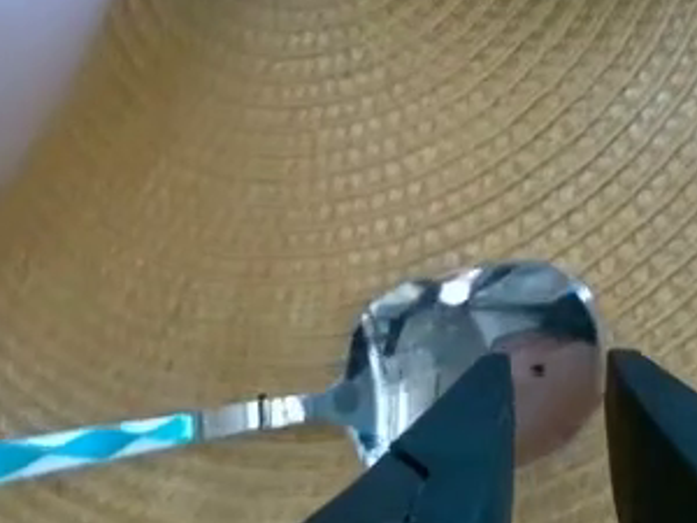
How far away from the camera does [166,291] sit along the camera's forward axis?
165 millimetres

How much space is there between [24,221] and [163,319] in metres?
0.05

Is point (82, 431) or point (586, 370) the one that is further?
point (82, 431)

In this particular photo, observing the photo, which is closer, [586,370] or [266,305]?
[586,370]

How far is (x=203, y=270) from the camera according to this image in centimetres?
16.3

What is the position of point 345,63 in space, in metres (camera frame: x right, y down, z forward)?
(0.000, -0.042, 0.163)

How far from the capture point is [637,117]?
134 millimetres

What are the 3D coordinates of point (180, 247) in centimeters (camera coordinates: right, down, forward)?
(-3.4, -0.3, 16.7)

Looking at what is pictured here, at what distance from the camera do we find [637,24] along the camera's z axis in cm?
13.8

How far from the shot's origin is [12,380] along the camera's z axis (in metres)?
0.18

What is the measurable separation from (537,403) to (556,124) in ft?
0.17

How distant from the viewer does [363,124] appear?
15.7 centimetres

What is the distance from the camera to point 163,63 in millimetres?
183

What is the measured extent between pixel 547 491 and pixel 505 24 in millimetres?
90

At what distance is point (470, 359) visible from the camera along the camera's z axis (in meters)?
0.14

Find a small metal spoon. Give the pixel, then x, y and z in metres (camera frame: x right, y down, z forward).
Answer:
(426,338), at (0.015, 0.014, 0.140)

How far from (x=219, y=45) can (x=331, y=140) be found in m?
0.04
